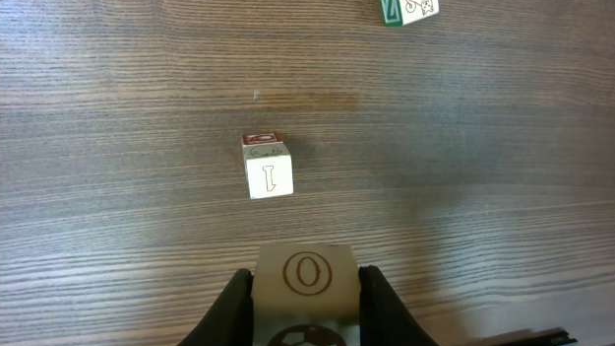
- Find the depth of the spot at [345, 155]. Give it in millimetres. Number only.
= 290
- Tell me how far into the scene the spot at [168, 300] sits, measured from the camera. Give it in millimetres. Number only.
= 302
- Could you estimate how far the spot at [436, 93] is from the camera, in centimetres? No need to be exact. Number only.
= 29
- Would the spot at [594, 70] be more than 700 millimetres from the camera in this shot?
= Nope.
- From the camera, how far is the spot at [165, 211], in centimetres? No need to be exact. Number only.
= 27
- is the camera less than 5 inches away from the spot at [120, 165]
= Nope.
